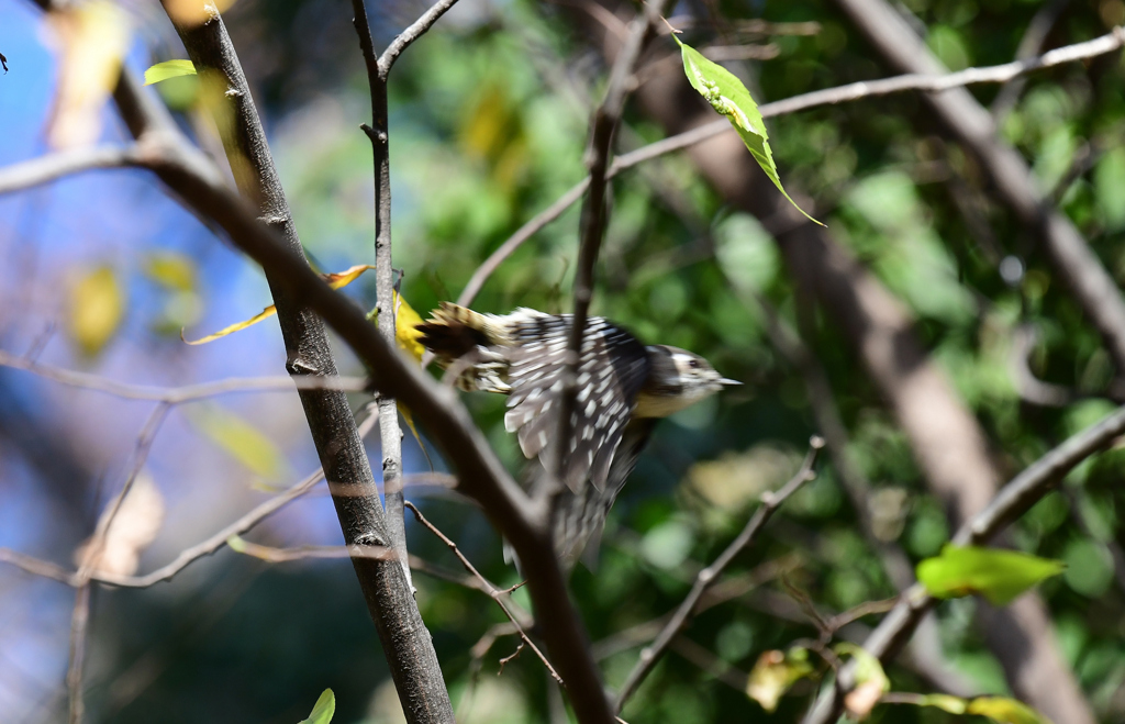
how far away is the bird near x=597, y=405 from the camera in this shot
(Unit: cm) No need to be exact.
It's 44 cm away.
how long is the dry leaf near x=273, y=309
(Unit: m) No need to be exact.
Looks like 0.07 m.
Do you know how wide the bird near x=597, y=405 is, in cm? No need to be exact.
About 7 cm.
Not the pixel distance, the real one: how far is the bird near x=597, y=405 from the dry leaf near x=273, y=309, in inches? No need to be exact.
My estimate is 5 in.
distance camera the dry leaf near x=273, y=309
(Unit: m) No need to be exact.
It's 0.38 m away.
